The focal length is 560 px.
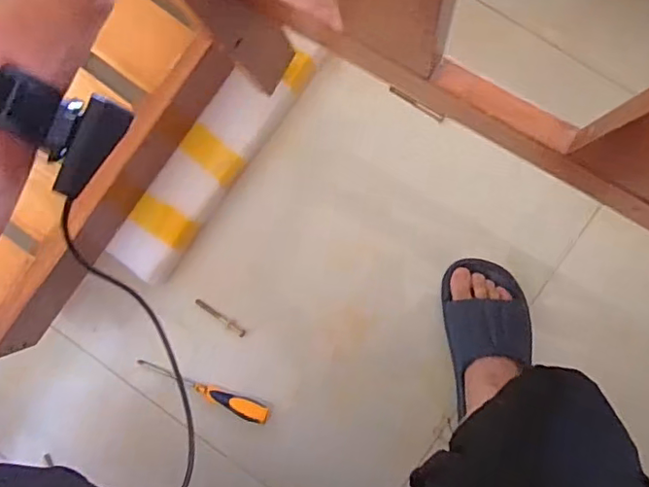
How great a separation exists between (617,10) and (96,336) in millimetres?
886

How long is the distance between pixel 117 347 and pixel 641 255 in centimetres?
79.9

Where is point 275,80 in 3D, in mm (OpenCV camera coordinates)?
(-66, -218, 749)

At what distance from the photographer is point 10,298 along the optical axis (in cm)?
71.2

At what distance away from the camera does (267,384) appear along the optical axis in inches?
35.03

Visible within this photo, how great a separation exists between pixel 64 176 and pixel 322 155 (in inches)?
32.05

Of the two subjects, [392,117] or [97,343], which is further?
[392,117]

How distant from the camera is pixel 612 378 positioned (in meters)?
0.83

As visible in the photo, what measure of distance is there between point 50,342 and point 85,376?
7.7 cm

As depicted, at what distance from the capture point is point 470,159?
1.10 metres

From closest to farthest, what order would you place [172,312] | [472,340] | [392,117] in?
[472,340], [172,312], [392,117]

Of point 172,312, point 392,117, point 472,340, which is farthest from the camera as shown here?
point 392,117

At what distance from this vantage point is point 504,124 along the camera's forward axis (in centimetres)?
45.3

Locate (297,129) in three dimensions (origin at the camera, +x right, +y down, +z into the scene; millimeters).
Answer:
(-53, -226, 1116)

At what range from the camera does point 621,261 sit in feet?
2.65

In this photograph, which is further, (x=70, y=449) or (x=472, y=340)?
(x=70, y=449)

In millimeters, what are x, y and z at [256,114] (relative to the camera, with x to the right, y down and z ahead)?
(-95, -182, 791)

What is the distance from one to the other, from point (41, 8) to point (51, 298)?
54.8 cm

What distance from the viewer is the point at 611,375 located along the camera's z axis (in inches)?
32.46

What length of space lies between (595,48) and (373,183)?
0.50 metres

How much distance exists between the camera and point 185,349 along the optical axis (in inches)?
34.83

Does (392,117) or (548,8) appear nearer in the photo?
(548,8)

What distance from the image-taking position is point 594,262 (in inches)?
32.26
